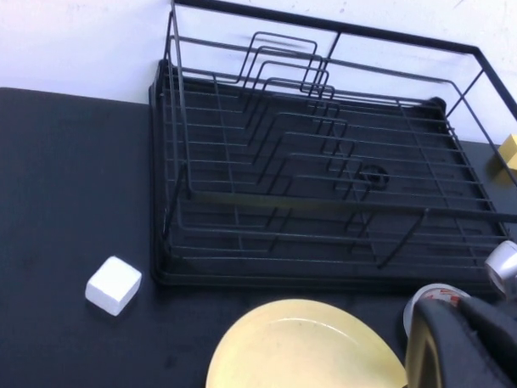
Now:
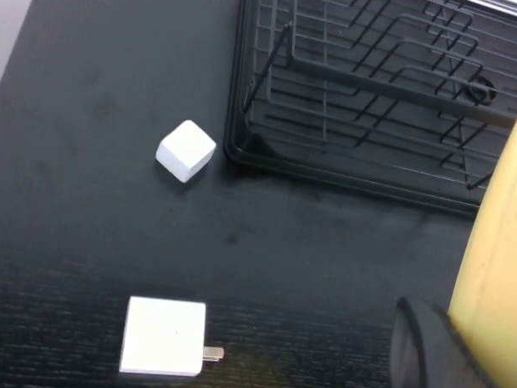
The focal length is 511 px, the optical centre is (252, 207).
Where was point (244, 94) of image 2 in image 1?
[161, 223]
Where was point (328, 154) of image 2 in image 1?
[249, 261]
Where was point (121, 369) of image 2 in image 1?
out of view
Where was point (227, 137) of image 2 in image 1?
[153, 263]
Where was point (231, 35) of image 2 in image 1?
[143, 170]
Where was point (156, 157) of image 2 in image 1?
[86, 296]
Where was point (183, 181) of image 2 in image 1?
[115, 314]
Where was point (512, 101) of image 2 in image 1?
[405, 181]
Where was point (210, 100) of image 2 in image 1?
[131, 233]
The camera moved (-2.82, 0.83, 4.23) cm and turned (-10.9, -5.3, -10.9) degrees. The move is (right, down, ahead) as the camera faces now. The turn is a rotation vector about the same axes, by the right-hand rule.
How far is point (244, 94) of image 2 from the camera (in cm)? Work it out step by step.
In image 1: (161, 223)
Lens distortion: small
Corrected for the turn = (161, 223) rotated by (10.9, 5.3, 10.9) degrees = (216, 113)
Shift in x = 216 - 244 = -28 px
Pixels from centre = 216 - 252 = -36 px
Depth = (focal length × move right - pixels from centre × move ahead) / shift = (511 × (-2.82) - (-36) × 4.23) / (-28) = (-1441.02 - (-152.28)) / (-28) = -1288.74 / (-28) = 46.0 cm
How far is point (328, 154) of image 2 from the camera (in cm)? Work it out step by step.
In image 1: (249, 261)
Lens distortion: small
Corrected for the turn = (249, 261) rotated by (10.9, 5.3, 10.9) degrees = (295, 167)
Shift in x = 295 - 328 = -33 px
Pixels from centre = 295 - 252 = 43 px
Depth = (focal length × move right - pixels from centre × move ahead) / shift = (511 × (-2.82) - 43 × 4.23) / (-33) = (-1441.02 - 181.89) / (-33) = -1622.91 / (-33) = 49.2 cm
